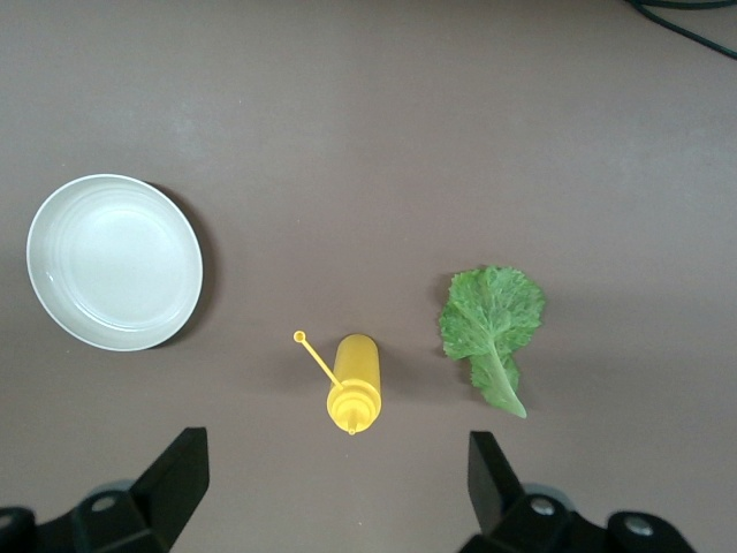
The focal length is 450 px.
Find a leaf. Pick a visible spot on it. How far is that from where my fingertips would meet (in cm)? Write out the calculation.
Where the fingertips would meet: at (342, 440), depth ≈ 16.4 cm
Leaf: at (489, 317), depth ≈ 49.3 cm
Ahead = object depth - fingertip depth = 49.3 - 16.4 = 32.9 cm
Right of the fingertips ≈ 14.2 cm
Down from the fingertips ≈ -1.7 cm
Distance = √(ahead² + right² + down²) = √(32.9² + 14.2² + (-1.7)²) = 35.9 cm
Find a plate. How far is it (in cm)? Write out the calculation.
Pixel: (113, 256)
Opposite edges: (28, 262), (202, 262)
Size in pixels = 202 - 28 = 174 px
Physical size ≈ 20.0 cm
Distance from the camera = focal length · physical size / size in pixels = 450 · 20.0 / 174 = 51.7 cm
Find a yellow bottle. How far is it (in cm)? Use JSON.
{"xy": [354, 396], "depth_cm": 38.0}
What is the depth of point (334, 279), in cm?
51.4
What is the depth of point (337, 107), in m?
0.480
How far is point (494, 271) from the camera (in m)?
0.494
